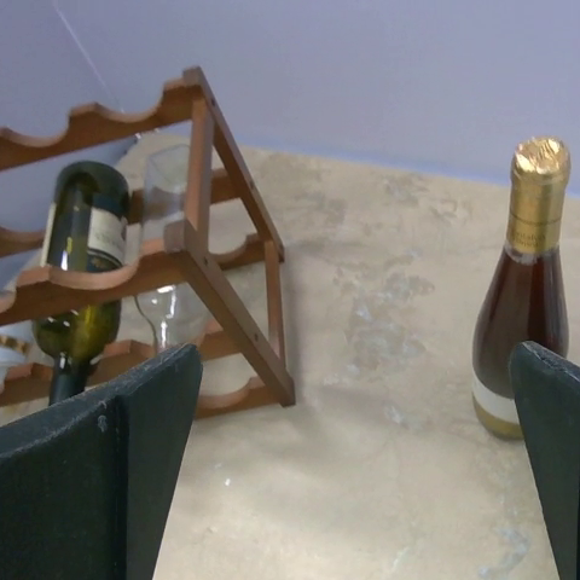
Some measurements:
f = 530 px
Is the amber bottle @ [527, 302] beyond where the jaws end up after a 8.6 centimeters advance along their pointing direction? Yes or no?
Yes
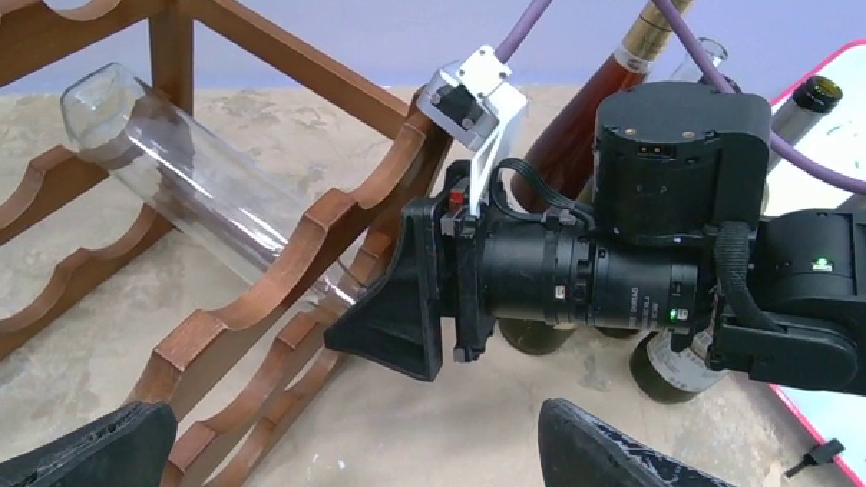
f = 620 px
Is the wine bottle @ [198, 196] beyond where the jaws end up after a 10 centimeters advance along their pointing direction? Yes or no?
Yes
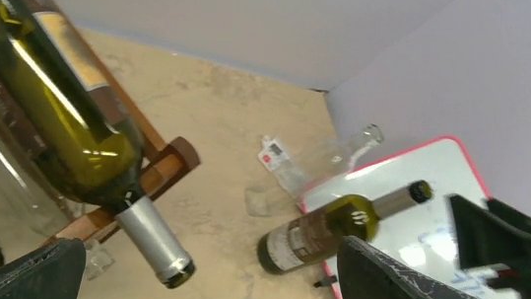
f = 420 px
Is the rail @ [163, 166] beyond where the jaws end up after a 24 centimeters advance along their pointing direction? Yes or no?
No
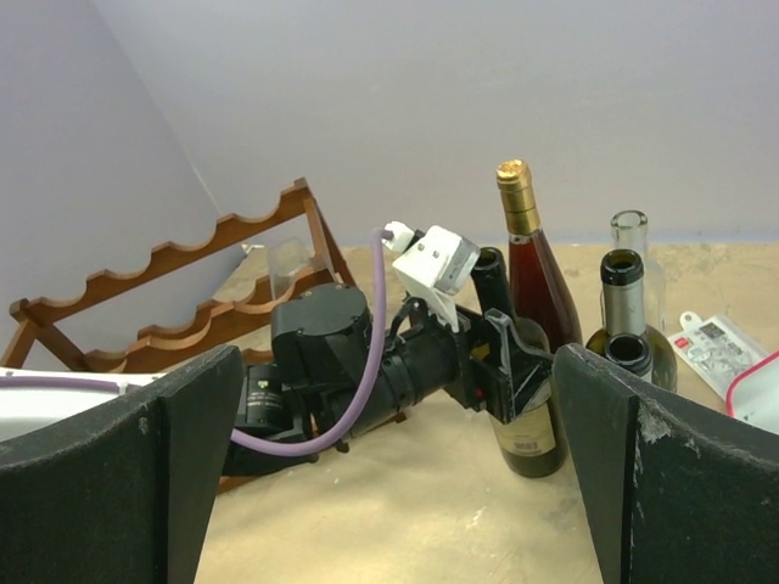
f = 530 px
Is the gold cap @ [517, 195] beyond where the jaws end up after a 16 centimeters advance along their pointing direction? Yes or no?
Yes
